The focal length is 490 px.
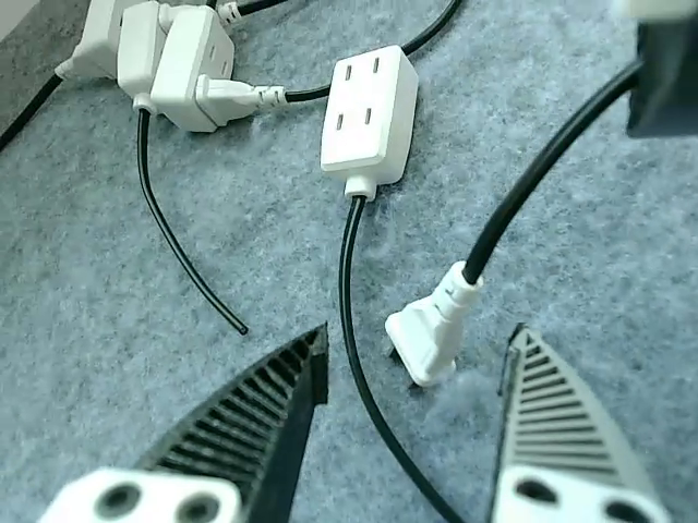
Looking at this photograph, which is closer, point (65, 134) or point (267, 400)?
point (267, 400)

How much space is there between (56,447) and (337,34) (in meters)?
0.219

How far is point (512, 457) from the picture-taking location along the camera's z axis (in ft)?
0.273

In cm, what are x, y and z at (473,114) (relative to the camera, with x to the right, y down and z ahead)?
(4.6, -5.5, 18.3)

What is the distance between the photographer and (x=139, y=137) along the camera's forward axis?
0.233 meters

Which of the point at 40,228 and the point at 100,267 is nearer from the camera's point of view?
the point at 100,267

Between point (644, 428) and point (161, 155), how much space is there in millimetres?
228

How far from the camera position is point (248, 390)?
101mm

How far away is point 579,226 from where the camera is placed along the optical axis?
0.510 ft

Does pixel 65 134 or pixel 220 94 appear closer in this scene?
pixel 220 94

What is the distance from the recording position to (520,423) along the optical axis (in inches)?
3.56

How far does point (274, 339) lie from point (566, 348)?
0.101 meters

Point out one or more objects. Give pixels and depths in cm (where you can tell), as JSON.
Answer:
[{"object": "white two-prong plug", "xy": [422, 339], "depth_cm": 14.2}, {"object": "black cord", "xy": [531, 179]}, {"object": "white outlet block", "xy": [370, 107], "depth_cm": 17.8}]

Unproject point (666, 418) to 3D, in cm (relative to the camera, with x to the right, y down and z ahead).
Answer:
(8.4, 4.2, 13.1)

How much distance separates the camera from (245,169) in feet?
0.722

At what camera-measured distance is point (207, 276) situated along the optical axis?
20.8 centimetres

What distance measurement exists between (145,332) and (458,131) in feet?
0.500

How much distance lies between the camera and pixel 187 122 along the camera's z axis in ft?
0.750
